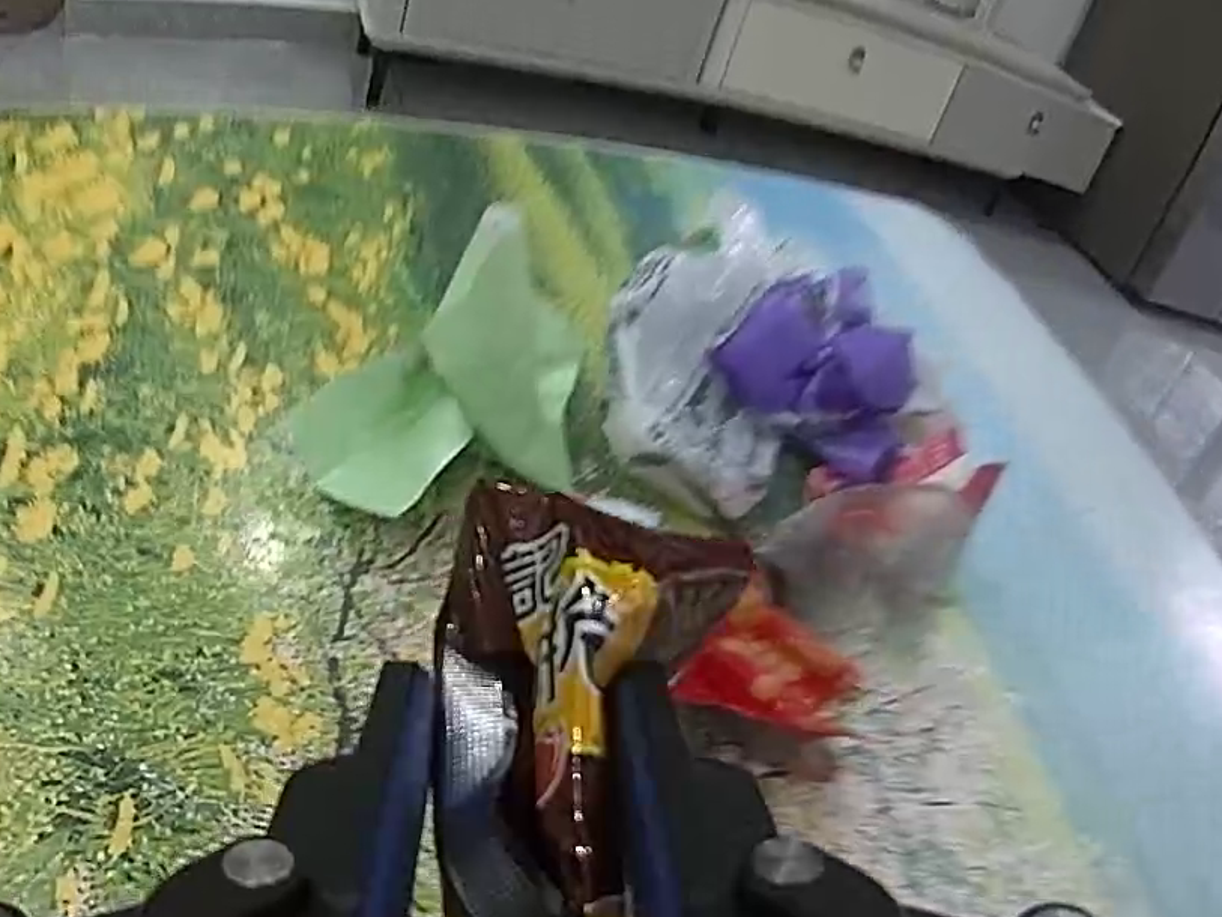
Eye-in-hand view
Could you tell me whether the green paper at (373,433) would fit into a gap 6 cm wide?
yes

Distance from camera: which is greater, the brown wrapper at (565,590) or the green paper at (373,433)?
the green paper

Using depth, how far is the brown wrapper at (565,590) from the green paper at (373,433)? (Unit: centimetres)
14.5 cm

